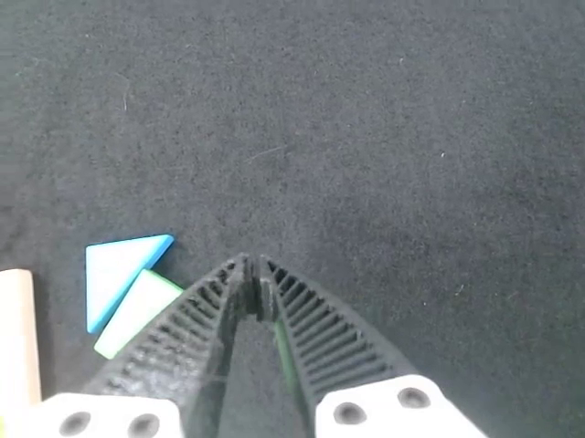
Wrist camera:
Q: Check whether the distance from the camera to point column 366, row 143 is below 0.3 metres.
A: yes
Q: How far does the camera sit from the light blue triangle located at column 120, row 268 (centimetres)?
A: Maybe 16.7 centimetres.
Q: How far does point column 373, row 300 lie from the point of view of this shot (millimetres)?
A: Close to 163 millimetres.
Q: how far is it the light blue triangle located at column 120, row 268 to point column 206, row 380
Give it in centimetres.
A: Around 9.7 centimetres, point to point.
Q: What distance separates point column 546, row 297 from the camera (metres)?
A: Point column 546, row 297 sits about 0.158 metres away.
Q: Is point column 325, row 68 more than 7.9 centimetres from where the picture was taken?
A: yes
